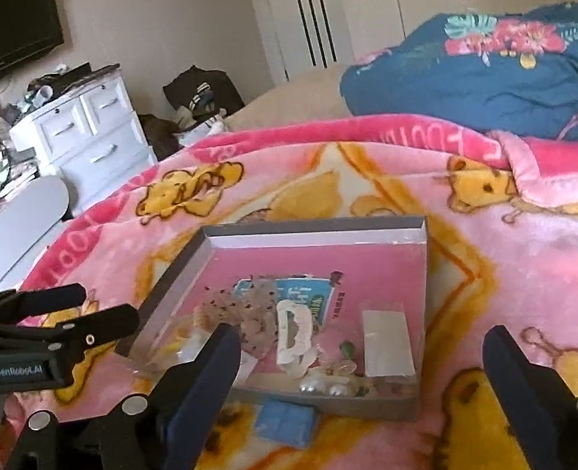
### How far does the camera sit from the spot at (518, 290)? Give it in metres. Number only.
0.293

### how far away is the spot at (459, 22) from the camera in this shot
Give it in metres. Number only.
0.571

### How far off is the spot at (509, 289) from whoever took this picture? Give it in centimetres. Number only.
29.9

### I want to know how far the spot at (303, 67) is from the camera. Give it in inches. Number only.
129.8

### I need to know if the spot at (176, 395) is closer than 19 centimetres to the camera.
yes

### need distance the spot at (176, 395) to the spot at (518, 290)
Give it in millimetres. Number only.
319

